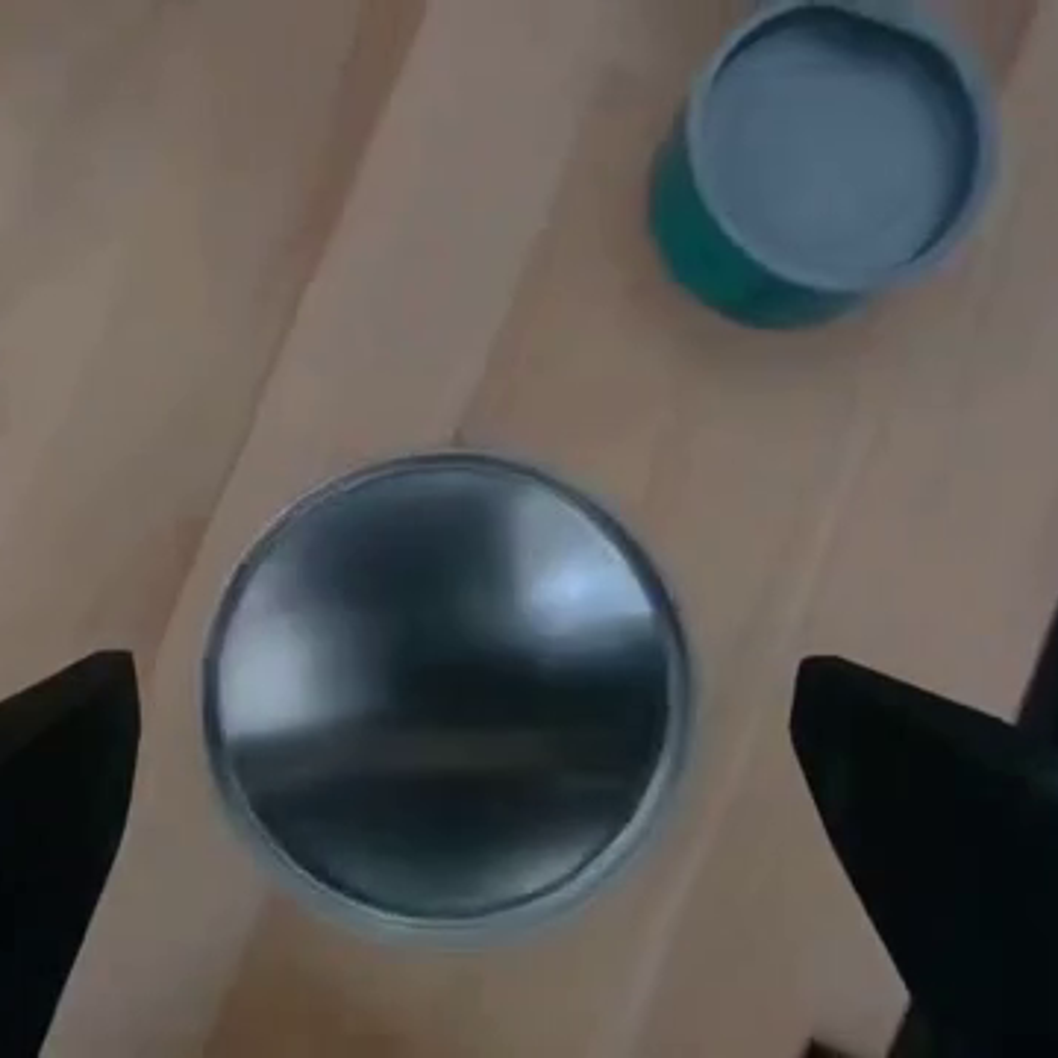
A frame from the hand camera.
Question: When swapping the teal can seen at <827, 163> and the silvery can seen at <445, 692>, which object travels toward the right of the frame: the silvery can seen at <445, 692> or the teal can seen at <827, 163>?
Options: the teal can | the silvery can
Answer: the silvery can

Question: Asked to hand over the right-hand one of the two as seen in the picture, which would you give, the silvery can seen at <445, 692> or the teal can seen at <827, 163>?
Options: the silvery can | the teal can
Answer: the teal can

